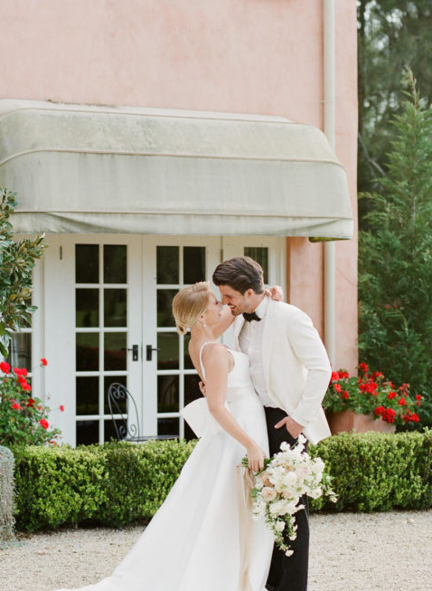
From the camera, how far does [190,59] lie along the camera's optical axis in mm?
10875

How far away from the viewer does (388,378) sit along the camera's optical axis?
11.6 meters

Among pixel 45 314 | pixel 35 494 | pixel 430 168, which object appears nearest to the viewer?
pixel 35 494

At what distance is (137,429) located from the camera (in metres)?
10.5

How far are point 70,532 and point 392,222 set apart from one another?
18.8ft

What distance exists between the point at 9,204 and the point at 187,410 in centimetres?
294

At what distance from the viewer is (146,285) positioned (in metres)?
10.6

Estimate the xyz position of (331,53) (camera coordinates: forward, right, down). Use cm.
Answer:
(1140, 130, -272)

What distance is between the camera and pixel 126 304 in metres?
10.5

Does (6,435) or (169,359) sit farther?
(169,359)

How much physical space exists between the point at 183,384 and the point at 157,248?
148cm

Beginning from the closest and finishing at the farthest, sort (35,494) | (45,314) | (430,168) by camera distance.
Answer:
(35,494) → (45,314) → (430,168)

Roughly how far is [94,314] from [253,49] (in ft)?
11.3

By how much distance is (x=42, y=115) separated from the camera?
31.2 feet

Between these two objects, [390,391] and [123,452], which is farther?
[390,391]

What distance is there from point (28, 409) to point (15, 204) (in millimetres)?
1921

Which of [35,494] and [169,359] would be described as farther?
[169,359]

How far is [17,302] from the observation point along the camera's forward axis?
813 centimetres

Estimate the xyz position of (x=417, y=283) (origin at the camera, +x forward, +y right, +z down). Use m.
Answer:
(11.75, 2.33, -0.14)

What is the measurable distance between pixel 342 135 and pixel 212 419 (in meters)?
6.12

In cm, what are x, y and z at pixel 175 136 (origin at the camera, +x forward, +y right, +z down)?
(985, -39, -155)

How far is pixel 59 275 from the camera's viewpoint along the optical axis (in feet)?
33.6

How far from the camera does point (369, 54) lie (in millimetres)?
18926
